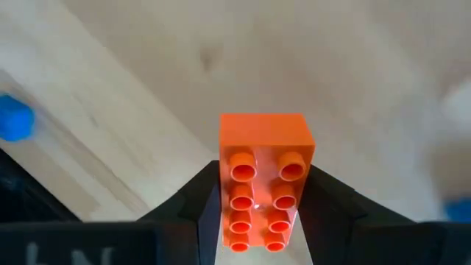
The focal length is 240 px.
**Question:** Where does the orange block at column 267, row 146 lie vertically with respect to the gripper's line of approach, according to the wrist camera?
**Answer:** Up by 2.5 cm.

**Question:** How far off are the gripper fingertips from the blue block at column 17, row 113?
**Answer:** Approximately 24.0 cm.

